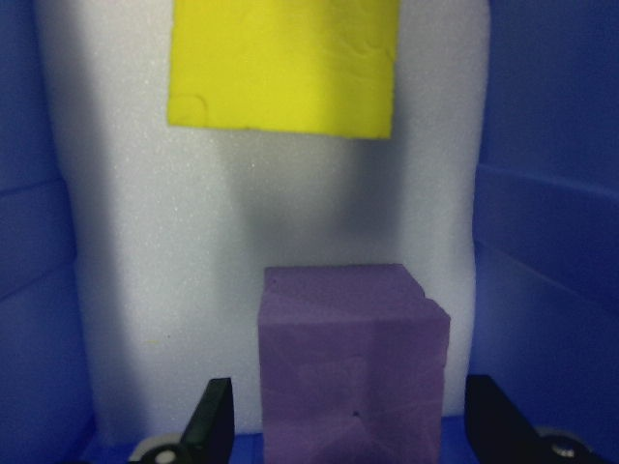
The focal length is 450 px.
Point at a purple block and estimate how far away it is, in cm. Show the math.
Position in the image: (350, 363)
Endpoints: (260, 364), (445, 364)
Span in pixels = 445 - 260 = 185 px
True span: about 5.7 cm
Distance = focal length * true span / span in pixels = 450 * 5.7 / 185 = 13.9 cm
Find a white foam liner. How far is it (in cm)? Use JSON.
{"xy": [145, 270], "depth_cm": 18.8}
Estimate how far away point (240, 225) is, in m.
0.19
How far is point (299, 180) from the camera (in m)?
0.18
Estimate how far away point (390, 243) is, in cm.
19.2
